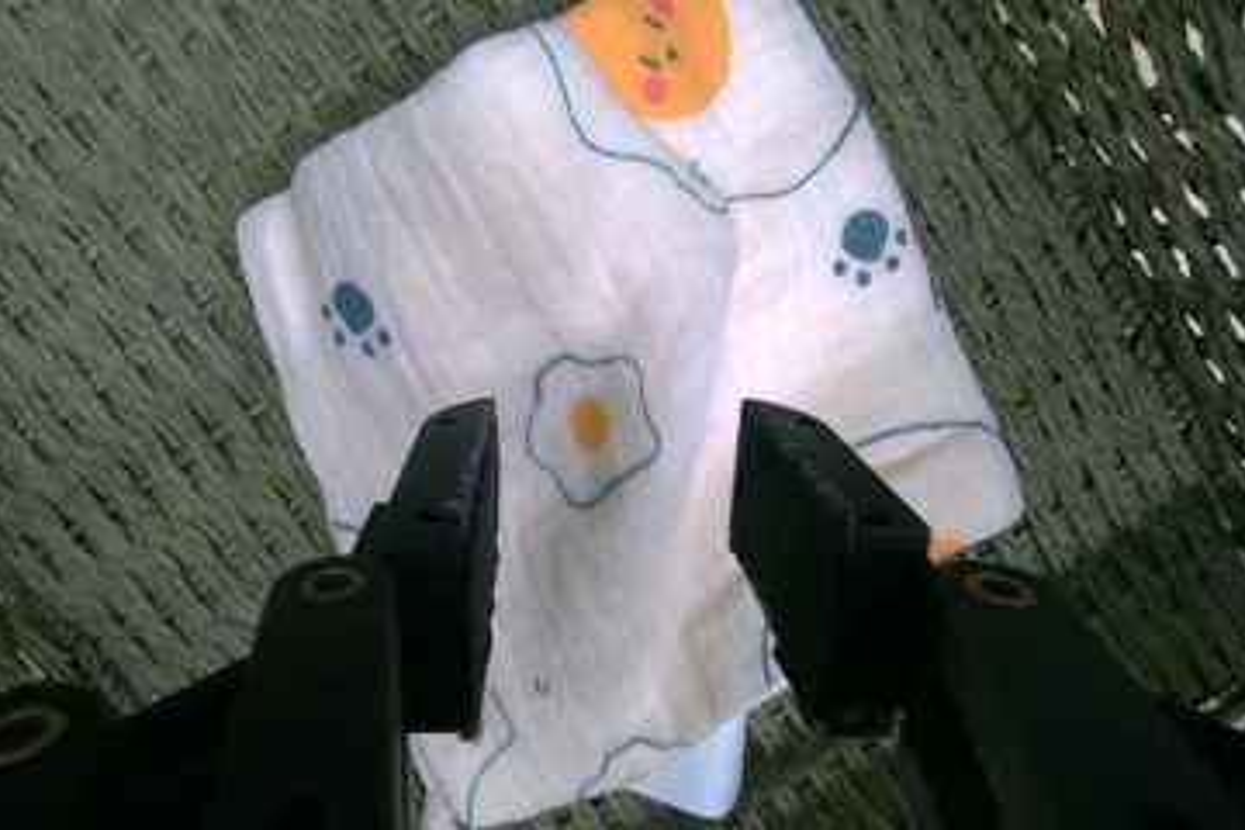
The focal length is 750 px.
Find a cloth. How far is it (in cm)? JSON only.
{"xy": [596, 240], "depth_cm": 14.6}
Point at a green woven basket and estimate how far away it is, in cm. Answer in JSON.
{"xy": [70, 496], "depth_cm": 17.7}
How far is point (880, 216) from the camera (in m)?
0.156
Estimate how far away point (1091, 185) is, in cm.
16.3
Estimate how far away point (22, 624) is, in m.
0.173
